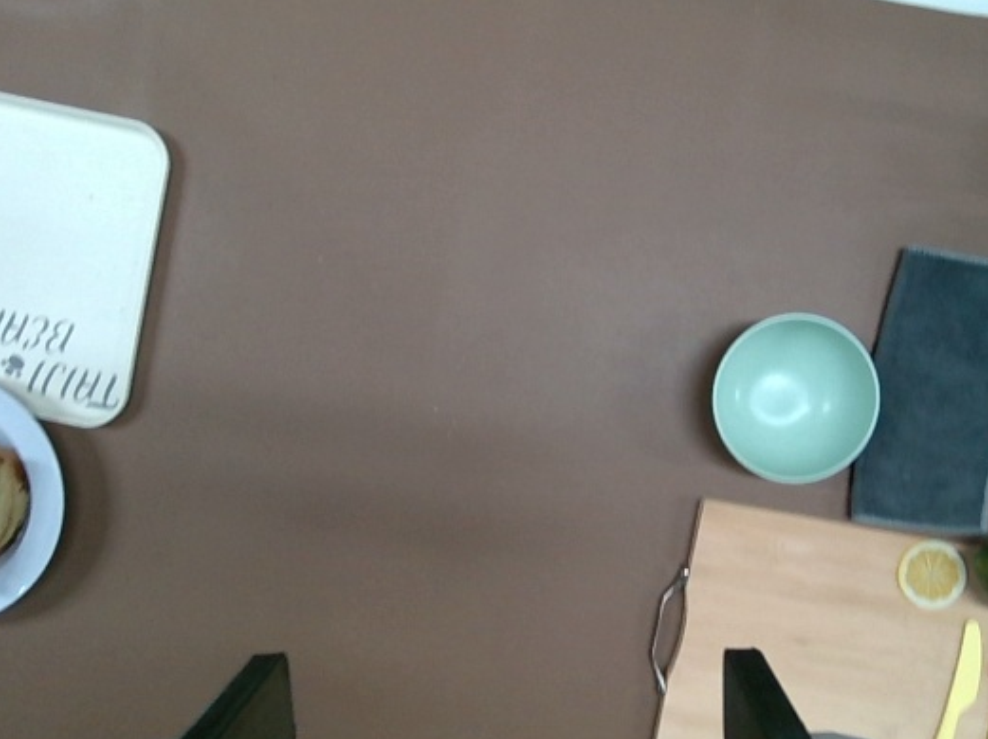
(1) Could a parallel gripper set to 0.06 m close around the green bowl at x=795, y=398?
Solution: no
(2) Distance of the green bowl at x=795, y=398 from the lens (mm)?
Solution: 619 mm
